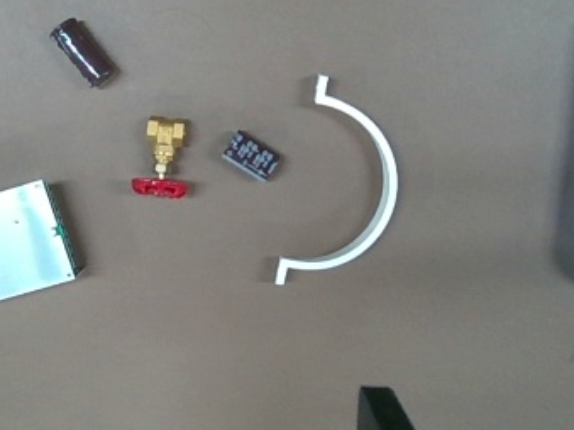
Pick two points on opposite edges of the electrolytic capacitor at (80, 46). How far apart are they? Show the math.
True span ~ 6.4 cm
Edge pixels: (61, 24), (107, 79)
Span in pixels = sqrt((107 - 61)**2 + (79 - 24)**2) = 72 px
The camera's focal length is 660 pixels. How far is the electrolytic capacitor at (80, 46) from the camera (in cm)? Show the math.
Distance from the camera = focal length * true span / span in pixels = 660 * 6.4 / 72 = 58.7 cm
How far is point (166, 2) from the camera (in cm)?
60.9
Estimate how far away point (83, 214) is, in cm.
64.2
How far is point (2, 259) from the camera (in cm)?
61.6
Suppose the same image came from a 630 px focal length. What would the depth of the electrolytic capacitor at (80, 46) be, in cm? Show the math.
Distance from the camera = focal length * true span / span in pixels = 630 * 6.4 / 72 = 56.0 cm
